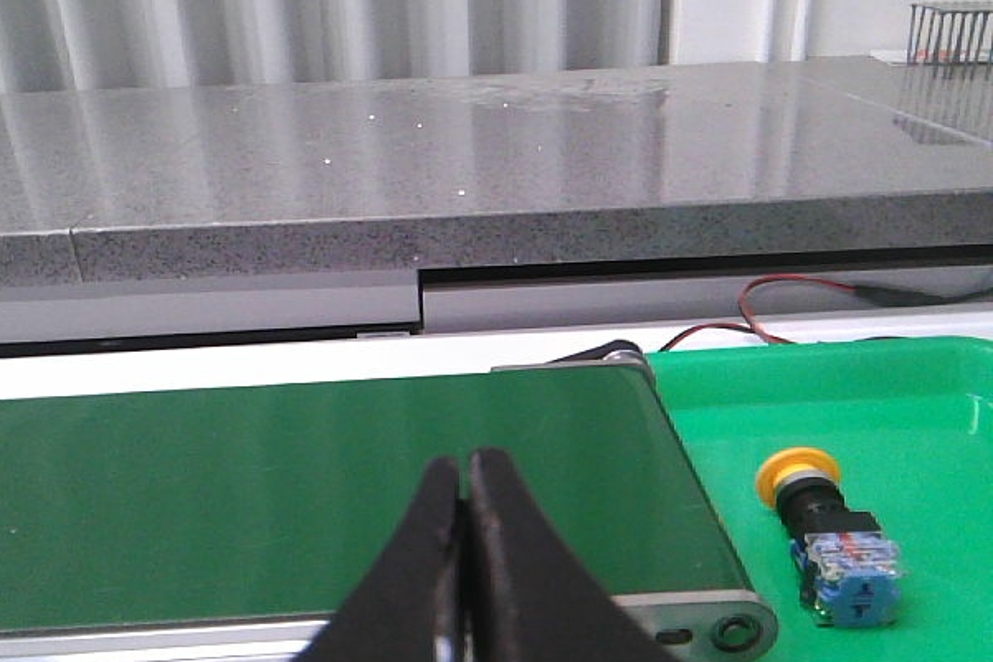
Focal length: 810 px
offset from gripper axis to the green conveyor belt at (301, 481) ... 0.066 metres to the left, 0.110 metres down
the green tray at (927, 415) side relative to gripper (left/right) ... Right
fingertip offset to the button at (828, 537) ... 0.144 metres to the right, 0.136 metres down, 0.178 metres forward
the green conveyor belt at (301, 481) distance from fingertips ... 0.218 metres
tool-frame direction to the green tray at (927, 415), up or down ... Down
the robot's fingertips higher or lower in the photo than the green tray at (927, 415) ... Lower
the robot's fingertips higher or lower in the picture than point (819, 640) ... Higher
